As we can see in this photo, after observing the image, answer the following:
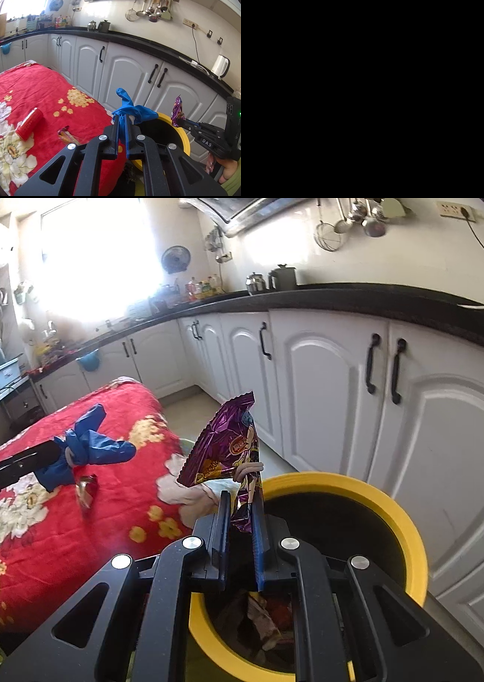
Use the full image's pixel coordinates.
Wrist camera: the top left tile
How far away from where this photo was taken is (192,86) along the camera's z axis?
1.485 ft

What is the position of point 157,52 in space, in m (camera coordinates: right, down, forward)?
(0.201, -0.246, 0.471)

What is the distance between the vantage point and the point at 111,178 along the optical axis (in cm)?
15.1

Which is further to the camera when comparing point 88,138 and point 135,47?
point 135,47

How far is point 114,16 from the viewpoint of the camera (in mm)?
988

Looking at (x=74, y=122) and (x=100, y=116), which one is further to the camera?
(x=100, y=116)

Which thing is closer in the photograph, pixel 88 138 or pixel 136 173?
pixel 88 138

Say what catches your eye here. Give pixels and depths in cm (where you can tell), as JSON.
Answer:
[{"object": "crumpled blue glove", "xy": [128, 109], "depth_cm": 13.3}, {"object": "white kettle", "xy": [220, 67]}, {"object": "red floral cloth", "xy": [44, 92], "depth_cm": 25.9}, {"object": "black counter", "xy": [137, 38]}, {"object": "yellow-rimmed bin", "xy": [184, 137], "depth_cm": 32.6}, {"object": "green sleeve", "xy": [234, 174]}]

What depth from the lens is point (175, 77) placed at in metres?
0.491

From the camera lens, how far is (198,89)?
43.9cm

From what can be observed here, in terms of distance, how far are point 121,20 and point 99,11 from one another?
17.53 inches

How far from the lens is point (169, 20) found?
2.376 feet

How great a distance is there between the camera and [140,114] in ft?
0.445

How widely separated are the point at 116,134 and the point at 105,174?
0.431ft

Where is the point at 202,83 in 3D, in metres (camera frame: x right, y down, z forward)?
(0.453, -0.076, 0.411)

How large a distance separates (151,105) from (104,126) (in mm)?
487

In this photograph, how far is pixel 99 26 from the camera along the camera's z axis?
97.8 cm

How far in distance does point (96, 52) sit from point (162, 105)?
61.3 cm
